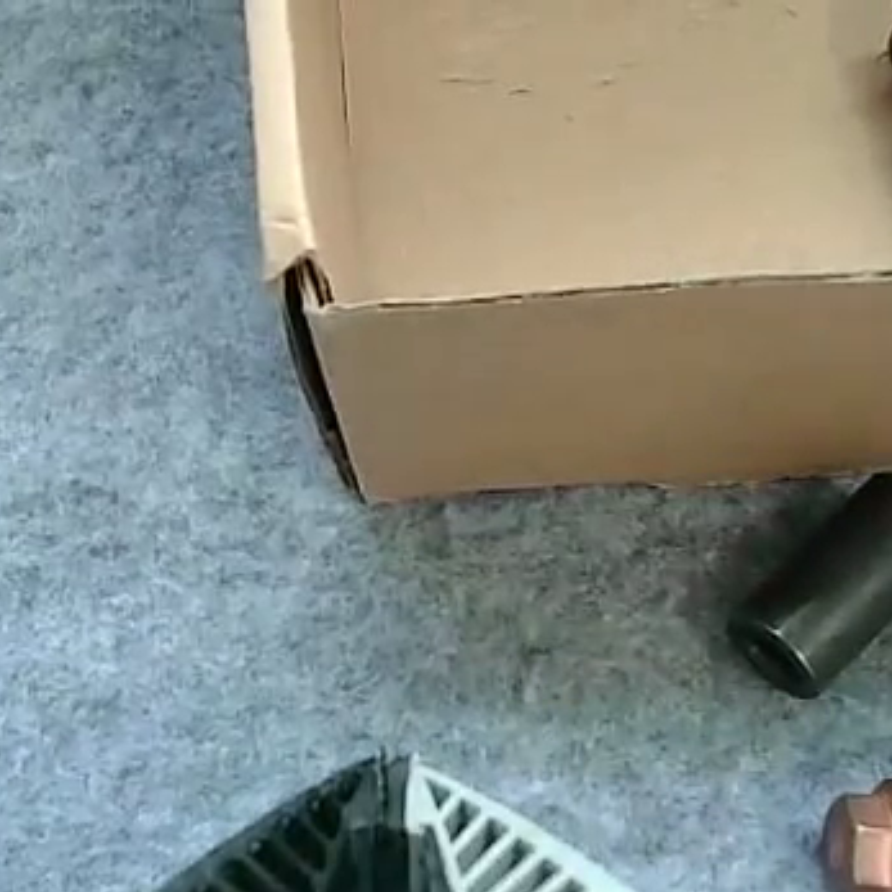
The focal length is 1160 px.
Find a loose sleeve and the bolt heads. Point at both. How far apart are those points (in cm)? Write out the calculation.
Loose sleeve: pixel (849, 584), depth ~ 16.8 cm
Bolt heads: pixel (877, 844), depth ~ 15.9 cm
Offset in the image plane ~ 3.6 cm
Depth offset = 16.8 - 15.9 = 0.9 cm
Straight-line distance = sqrt(offset in the image plane**2 + depth offset**2) = sqrt(3.6**2 + 0.9**2) = 3.7 cm
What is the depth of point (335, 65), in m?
0.208
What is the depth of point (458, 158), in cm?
21.1
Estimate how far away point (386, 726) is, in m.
0.180
